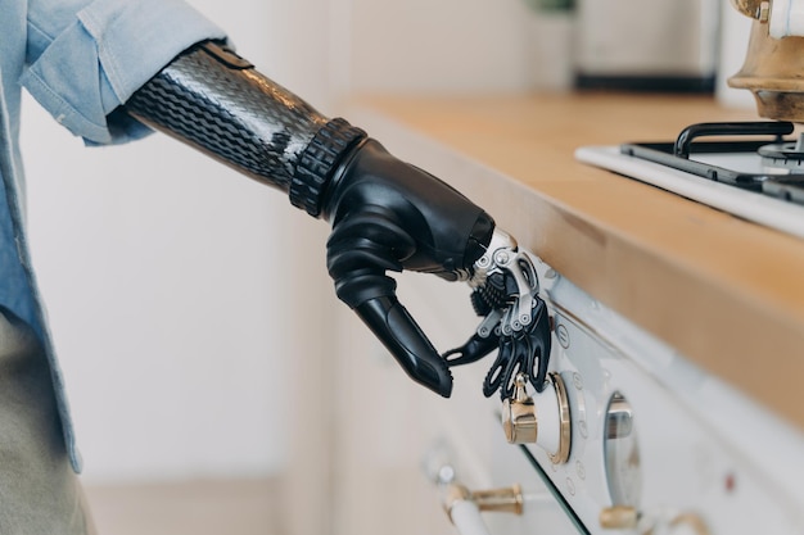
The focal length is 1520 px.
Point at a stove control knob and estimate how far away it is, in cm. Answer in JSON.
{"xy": [540, 417], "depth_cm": 90.8}
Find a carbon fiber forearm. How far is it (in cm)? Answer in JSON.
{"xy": [244, 121], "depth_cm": 103.1}
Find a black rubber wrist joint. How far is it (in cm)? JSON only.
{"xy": [321, 163], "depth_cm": 97.6}
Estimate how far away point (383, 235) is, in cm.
91.7
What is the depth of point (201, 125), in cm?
104.9
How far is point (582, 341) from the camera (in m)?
0.88
